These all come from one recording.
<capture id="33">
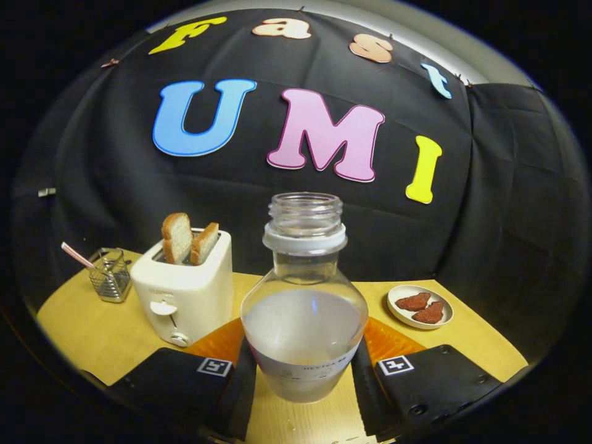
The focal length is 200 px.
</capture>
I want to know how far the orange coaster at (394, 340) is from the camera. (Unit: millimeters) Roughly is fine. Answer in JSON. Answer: {"result_mm": 85}
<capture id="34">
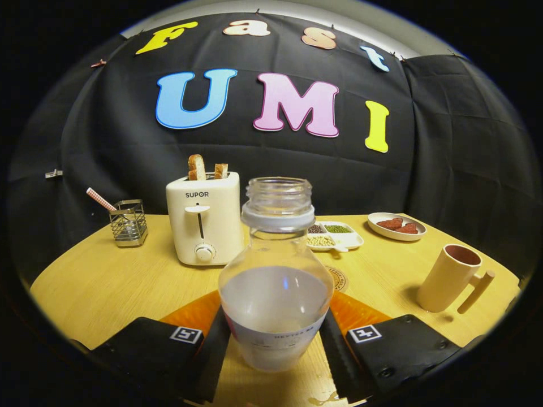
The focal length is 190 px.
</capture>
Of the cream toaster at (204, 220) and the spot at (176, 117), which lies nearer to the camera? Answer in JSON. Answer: {"result": "cream toaster at (204, 220)"}
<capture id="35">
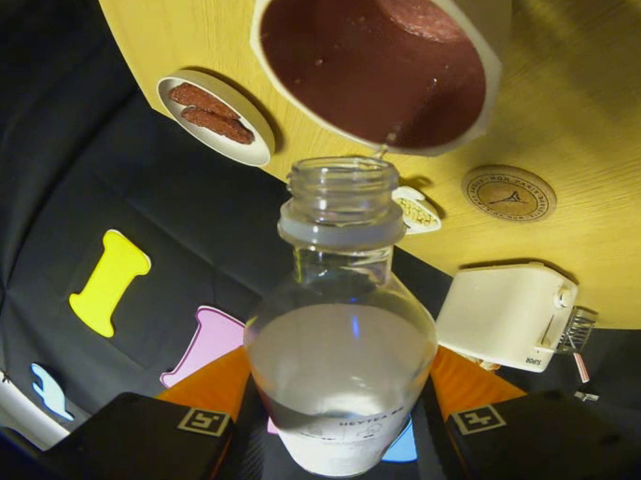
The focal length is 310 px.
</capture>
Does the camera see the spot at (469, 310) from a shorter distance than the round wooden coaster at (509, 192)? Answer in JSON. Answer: {"result": false}
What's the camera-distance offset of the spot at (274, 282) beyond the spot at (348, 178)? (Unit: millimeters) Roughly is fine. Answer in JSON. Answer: {"result_mm": 586}
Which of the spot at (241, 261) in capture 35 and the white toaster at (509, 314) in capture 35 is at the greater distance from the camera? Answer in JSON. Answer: {"result": "spot at (241, 261) in capture 35"}
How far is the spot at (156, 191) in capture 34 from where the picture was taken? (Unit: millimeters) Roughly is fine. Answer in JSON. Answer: {"result_mm": 565}
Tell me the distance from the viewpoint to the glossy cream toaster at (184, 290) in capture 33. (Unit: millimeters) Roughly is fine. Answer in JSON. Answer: {"result_mm": 194}
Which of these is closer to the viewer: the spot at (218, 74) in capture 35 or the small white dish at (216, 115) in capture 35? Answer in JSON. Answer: {"result": "spot at (218, 74) in capture 35"}
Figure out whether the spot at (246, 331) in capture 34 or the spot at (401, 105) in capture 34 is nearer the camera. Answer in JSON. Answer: {"result": "spot at (246, 331) in capture 34"}
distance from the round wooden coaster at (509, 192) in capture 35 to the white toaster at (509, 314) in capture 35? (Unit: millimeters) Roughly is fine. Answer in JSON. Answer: {"result_mm": 181}
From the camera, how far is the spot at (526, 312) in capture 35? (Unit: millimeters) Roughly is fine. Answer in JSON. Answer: {"result_mm": 316}
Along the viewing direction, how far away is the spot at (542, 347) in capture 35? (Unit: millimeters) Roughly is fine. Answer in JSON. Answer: {"result_mm": 302}
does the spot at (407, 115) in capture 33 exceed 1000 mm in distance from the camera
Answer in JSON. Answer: {"result": false}
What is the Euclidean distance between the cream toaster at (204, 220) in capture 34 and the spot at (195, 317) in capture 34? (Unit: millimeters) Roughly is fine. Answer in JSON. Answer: {"result_mm": 188}
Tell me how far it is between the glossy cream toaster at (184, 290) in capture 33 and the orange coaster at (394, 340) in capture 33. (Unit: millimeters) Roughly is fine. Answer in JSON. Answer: {"result_mm": 214}
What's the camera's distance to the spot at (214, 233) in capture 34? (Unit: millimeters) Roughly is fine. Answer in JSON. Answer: {"result_mm": 268}
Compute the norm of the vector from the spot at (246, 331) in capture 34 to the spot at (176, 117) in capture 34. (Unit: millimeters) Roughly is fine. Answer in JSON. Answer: {"result_mm": 692}
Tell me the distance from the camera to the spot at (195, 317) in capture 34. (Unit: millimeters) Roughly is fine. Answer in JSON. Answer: {"result_mm": 84}
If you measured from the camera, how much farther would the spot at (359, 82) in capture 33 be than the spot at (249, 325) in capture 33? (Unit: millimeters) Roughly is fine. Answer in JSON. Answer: {"result_mm": 440}
